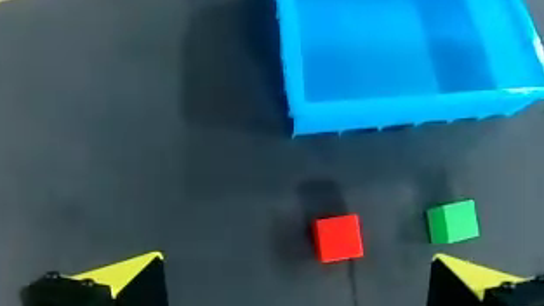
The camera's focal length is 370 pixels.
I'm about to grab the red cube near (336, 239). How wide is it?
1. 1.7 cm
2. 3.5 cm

2. 3.5 cm

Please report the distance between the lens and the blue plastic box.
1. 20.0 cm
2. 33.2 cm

2. 33.2 cm

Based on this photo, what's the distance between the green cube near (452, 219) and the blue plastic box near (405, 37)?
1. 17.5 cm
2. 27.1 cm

1. 17.5 cm

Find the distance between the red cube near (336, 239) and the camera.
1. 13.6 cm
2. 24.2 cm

2. 24.2 cm

